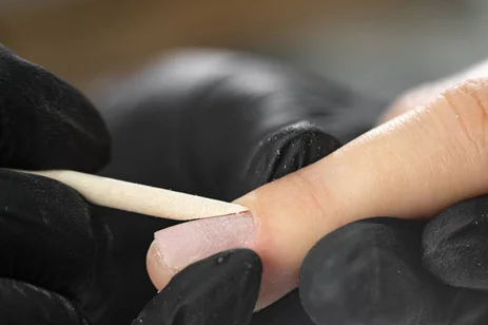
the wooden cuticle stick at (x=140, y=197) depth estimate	16.5 centimeters
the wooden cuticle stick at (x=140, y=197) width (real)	0.4 centimeters
